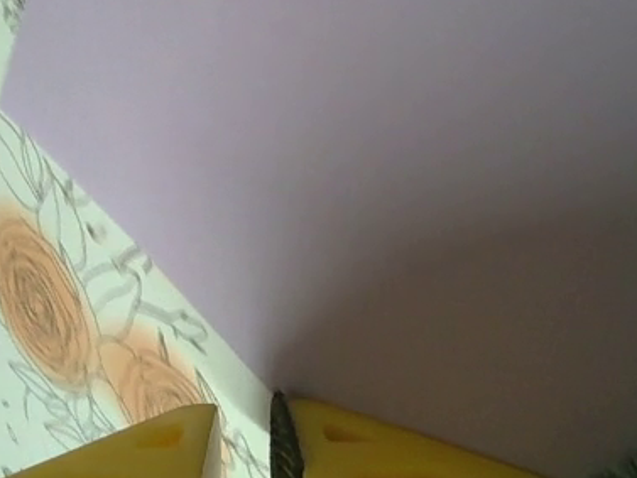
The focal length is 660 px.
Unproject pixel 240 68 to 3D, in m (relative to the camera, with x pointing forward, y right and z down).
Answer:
(0.078, -0.009, -0.021)

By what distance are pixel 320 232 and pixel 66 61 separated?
52 mm

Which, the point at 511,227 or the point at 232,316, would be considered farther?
the point at 232,316

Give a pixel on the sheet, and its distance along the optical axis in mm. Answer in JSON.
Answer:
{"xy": [428, 63], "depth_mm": 64}

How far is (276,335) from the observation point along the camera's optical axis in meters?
0.092

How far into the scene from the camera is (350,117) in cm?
7.1

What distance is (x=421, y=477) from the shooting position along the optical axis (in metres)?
0.075

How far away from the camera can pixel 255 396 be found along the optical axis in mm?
99

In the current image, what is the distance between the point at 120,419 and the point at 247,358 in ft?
0.152

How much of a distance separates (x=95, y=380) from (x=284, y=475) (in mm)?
57

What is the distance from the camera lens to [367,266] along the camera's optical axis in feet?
0.254

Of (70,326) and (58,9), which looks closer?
(58,9)

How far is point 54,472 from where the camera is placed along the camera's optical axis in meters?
0.069

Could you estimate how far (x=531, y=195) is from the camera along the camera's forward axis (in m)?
0.063

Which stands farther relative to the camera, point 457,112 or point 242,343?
point 242,343

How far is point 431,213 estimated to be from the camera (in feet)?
0.229

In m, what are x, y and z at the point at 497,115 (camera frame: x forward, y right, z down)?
(0.062, 0.016, -0.011)
